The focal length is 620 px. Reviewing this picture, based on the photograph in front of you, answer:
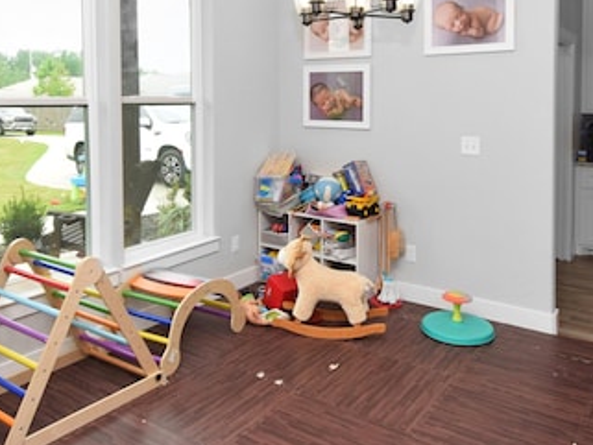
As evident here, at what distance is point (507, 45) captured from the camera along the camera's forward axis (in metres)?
3.79

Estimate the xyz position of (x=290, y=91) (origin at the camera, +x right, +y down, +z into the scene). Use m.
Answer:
(-0.05, -1.00, 4.72)

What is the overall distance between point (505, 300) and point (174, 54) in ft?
8.75

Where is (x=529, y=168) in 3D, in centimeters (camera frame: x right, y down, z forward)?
(142, -33, 383)

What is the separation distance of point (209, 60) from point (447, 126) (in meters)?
1.65

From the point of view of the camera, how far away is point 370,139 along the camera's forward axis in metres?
4.45

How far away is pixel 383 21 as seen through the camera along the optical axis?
425 centimetres

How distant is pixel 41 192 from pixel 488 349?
2645 mm

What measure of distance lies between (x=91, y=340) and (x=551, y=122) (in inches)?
114

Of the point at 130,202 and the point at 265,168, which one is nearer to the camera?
the point at 130,202

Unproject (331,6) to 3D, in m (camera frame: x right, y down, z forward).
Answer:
(0.19, -1.19, 3.39)

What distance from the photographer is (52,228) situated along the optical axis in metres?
3.39

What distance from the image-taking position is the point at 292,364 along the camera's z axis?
3.40 metres

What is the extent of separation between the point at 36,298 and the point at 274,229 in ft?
6.49

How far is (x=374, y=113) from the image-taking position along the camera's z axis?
4391mm

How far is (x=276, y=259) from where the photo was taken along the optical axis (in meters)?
4.23

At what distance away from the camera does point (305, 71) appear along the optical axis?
4613 millimetres

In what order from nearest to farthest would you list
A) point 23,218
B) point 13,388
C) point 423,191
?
point 13,388, point 23,218, point 423,191

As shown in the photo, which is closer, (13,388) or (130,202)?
(13,388)

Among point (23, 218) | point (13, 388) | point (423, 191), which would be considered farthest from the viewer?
point (423, 191)

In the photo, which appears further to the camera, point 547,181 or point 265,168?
point 265,168

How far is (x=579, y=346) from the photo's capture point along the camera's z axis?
146 inches

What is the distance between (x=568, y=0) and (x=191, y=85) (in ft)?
11.3
